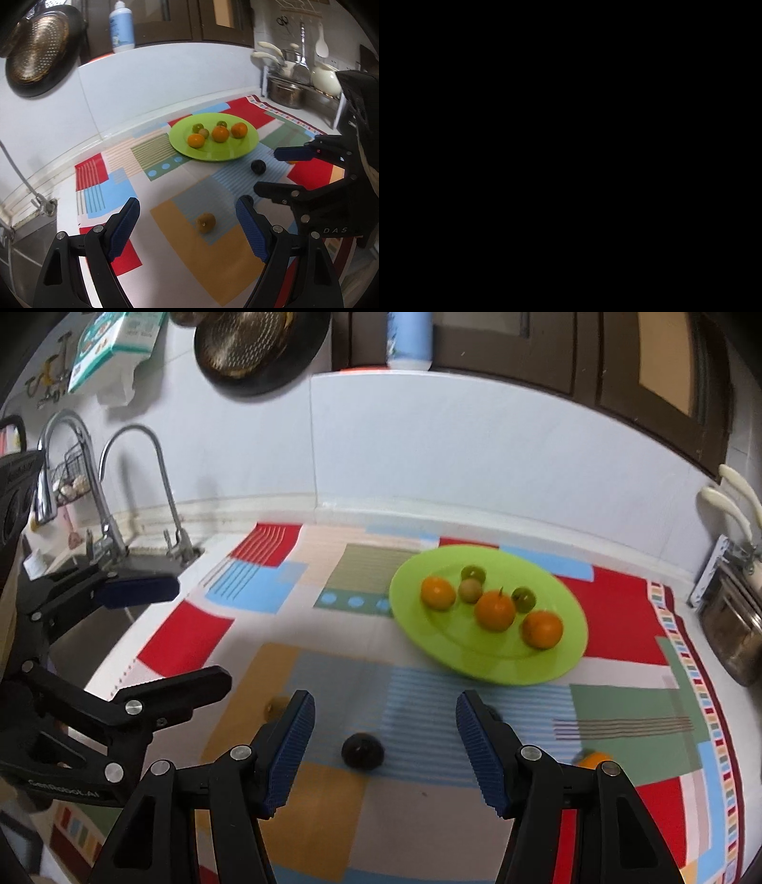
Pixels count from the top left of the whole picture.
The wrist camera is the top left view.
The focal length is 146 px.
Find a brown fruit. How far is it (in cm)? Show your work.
Position in the image: (206, 223)
Edges: (196, 227), (215, 218)
Span in pixels = √((215 - 196)² + (227 - 218)²) = 21 px
True span ≈ 2.7 cm
Distance from the camera = focal length × true span / span in pixels = 146 × 2.7 / 21 = 18.8 cm
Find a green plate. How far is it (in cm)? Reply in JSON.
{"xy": [249, 147], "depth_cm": 28.9}
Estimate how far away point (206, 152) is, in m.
0.296
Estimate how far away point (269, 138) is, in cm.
33.6
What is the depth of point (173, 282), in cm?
13.1
